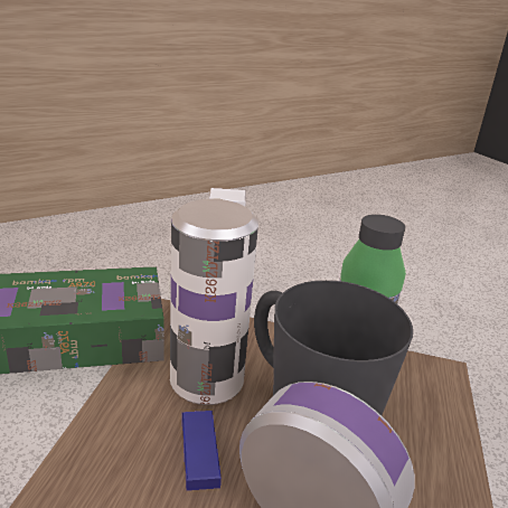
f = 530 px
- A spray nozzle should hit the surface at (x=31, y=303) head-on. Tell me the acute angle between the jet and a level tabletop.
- 90 degrees
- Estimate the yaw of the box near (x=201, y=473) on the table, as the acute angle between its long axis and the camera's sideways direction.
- 80 degrees
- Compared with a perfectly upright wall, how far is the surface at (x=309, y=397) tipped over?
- 71 degrees
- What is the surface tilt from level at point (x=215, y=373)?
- 90 degrees
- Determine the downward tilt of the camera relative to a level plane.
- 29 degrees
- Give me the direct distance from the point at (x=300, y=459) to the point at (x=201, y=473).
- 8 cm
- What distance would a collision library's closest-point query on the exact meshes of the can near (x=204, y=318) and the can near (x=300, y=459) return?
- 5 cm
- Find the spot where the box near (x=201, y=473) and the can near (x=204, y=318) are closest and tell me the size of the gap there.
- 1 cm
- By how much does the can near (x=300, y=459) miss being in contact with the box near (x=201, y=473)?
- 2 cm
